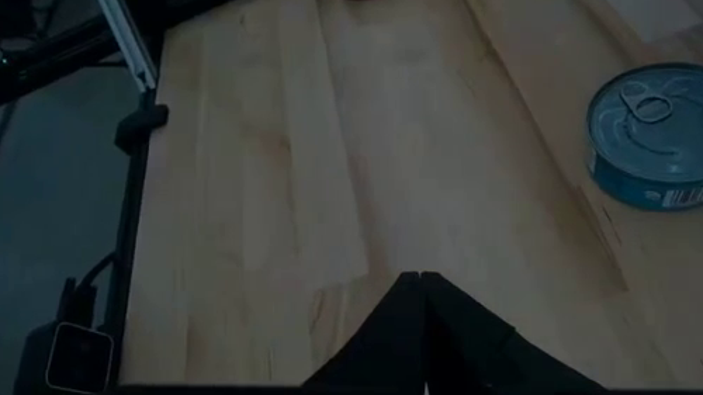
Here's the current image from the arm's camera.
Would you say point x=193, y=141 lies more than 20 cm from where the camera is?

yes

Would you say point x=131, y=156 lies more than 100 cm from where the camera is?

no

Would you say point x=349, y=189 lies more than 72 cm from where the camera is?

no

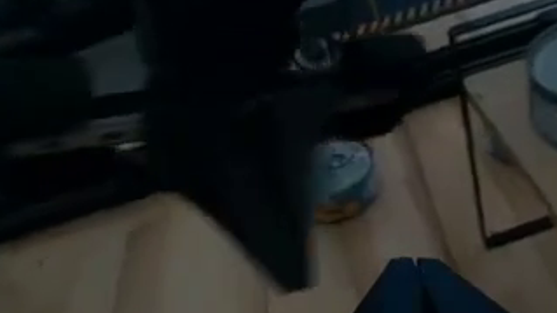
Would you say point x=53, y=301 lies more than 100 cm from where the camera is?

no

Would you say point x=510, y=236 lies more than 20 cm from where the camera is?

yes

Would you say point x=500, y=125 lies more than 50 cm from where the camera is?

no

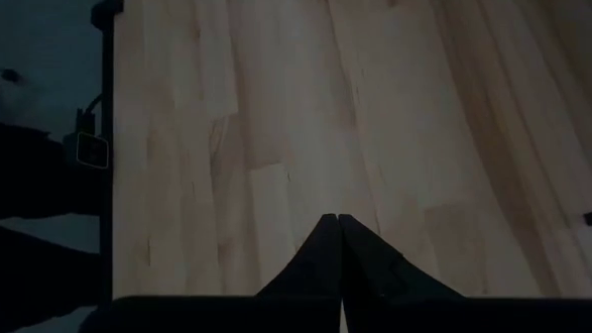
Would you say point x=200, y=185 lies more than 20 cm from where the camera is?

yes

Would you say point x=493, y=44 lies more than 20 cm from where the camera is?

yes

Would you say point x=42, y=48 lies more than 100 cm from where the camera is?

yes

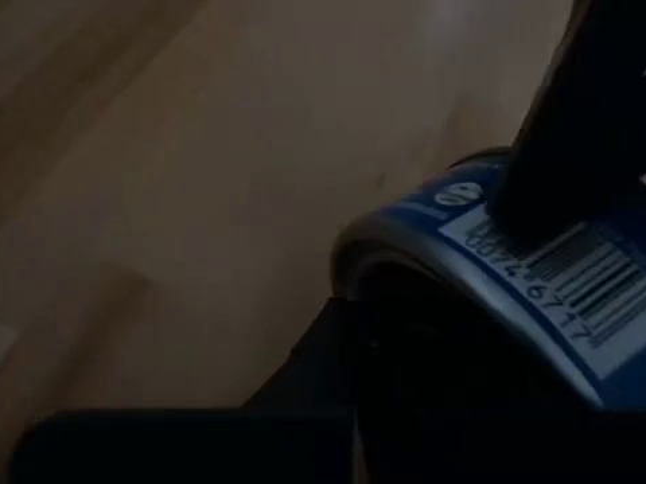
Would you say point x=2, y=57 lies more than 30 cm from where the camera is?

no

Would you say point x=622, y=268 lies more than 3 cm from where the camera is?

yes

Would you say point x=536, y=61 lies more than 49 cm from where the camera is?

no

